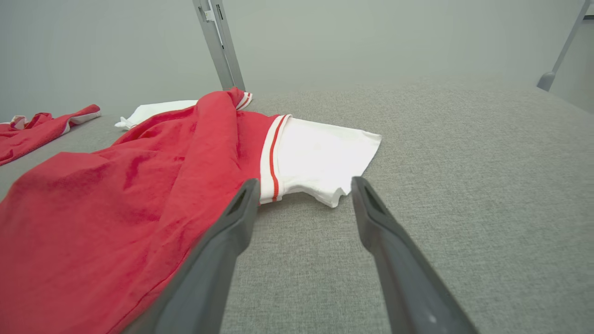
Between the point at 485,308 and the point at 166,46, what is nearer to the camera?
the point at 485,308

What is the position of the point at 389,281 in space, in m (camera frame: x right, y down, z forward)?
(0.028, 0.034, 0.068)

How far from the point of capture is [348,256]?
0.16 metres

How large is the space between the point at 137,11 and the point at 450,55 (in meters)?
0.90

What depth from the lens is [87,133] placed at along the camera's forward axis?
15.07 inches

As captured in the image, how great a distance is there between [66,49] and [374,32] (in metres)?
0.93

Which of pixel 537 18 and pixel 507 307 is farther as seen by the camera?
pixel 537 18

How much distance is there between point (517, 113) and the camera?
10.85 inches

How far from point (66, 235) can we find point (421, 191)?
31.2 centimetres

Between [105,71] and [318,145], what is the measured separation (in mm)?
835

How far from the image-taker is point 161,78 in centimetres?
72.3

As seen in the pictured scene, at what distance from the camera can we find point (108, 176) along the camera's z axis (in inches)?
8.42

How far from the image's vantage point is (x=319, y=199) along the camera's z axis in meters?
0.19

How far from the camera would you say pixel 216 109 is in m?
0.27

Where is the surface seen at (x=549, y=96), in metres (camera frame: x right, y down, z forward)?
(0.364, -0.100, 0.309)

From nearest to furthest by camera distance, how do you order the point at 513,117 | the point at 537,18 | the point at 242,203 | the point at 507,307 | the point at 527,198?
the point at 242,203 → the point at 507,307 → the point at 527,198 → the point at 513,117 → the point at 537,18

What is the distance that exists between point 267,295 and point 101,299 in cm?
12.0

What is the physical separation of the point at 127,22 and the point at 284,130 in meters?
0.68

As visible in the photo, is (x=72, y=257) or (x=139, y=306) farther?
(x=72, y=257)

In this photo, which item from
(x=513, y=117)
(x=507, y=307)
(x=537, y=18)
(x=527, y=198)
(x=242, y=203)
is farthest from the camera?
(x=537, y=18)

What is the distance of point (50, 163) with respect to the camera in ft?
0.72

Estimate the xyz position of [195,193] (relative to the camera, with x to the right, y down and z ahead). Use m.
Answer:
(-0.079, 0.021, 0.179)

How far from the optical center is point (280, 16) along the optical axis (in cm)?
60.7
